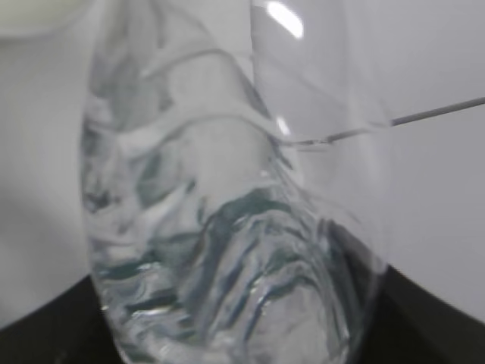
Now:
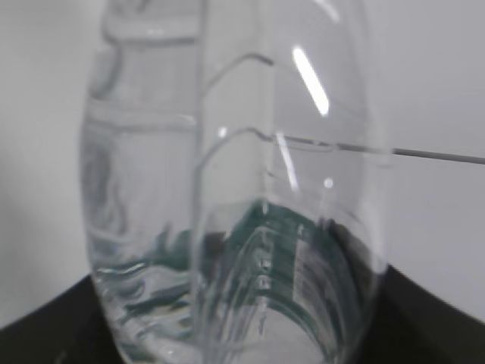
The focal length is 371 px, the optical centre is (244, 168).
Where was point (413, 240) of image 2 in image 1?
out of view
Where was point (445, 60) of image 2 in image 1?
out of view
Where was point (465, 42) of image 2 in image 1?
out of view
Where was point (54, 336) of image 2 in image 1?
on the gripper
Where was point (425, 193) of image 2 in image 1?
out of view
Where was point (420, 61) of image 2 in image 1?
out of view
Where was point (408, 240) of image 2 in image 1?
out of view
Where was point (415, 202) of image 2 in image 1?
out of view
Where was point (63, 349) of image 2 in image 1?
on the gripper
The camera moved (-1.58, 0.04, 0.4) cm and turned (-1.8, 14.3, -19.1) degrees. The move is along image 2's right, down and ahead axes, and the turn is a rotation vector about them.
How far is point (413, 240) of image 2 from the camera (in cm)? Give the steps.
Same point in image 1: out of view, so can't triangulate
Estimated depth ≈ 27.4 cm
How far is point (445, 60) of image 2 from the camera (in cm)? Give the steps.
Same point in image 1: out of view, so can't triangulate
Estimated depth ≈ 27.9 cm
